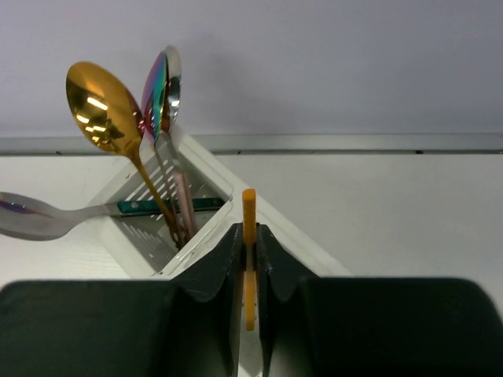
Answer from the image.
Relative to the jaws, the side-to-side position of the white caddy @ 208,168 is 31 mm left.
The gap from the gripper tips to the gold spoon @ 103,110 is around 141 mm.
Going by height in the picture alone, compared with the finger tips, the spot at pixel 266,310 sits lower.
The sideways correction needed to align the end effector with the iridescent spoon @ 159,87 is 65 mm left.
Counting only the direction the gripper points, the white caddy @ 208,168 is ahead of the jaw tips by 85 mm.
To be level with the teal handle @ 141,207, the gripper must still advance 72 mm.
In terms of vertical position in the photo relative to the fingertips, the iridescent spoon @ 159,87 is further up.
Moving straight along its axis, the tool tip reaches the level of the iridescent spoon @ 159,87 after 115 mm.
